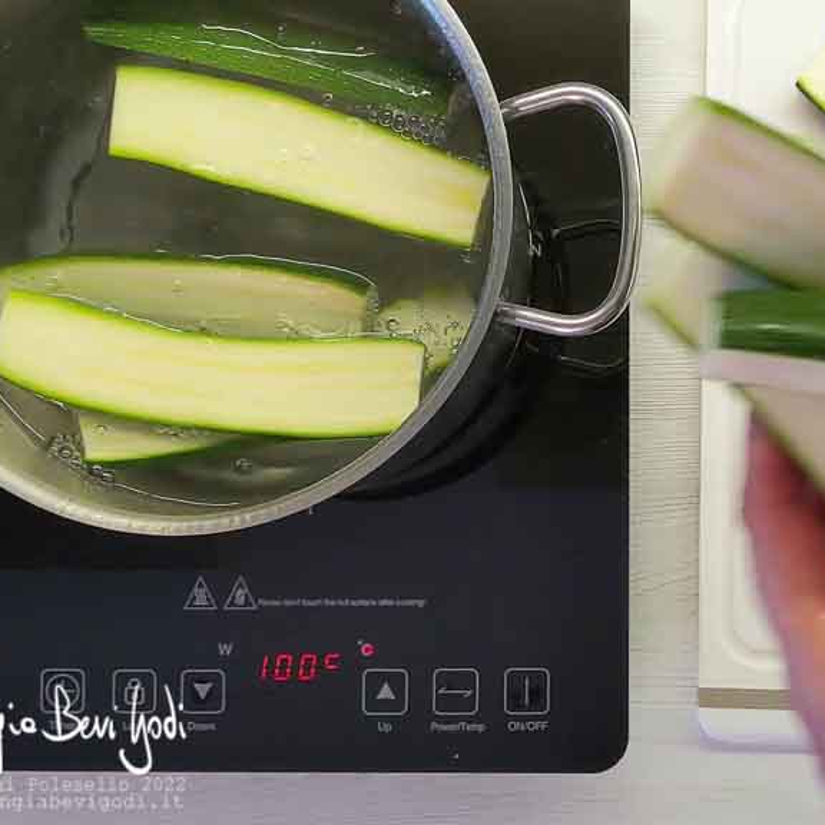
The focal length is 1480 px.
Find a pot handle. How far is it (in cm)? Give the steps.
Location: (628, 211)
Opposite edges: (583, 337), (589, 86)
Size in the image = √((589 − 583)² + (337 − 86)²) = 251 px
Actual size ≈ 9.5 cm
Distance from the camera = focal length × actual size ÷ size in the image = 1480 × 9.5 ÷ 251 = 56.0 cm
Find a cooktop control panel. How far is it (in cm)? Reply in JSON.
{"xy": [298, 659], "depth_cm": 64.7}
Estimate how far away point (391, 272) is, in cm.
60.2
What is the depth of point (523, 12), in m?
0.655
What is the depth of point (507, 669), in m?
0.646
